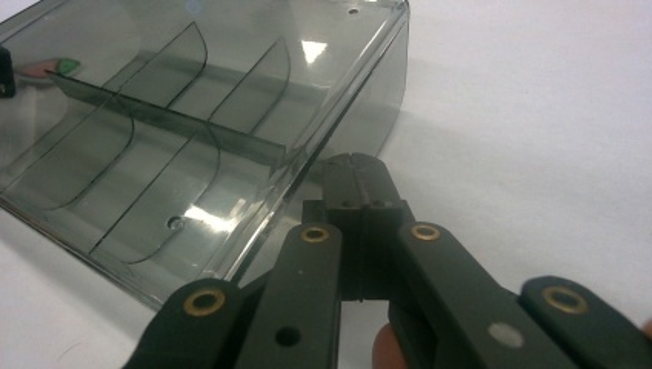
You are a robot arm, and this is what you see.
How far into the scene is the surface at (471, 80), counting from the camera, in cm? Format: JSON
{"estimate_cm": 16.0}

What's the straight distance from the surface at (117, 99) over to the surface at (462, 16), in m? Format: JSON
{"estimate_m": 0.194}

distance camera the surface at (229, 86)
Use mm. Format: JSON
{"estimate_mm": 178}

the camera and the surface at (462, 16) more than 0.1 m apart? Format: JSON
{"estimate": true}

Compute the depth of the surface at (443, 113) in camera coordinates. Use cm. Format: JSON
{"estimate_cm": 15.2}

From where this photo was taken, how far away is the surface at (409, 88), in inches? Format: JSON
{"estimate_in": 6.5}

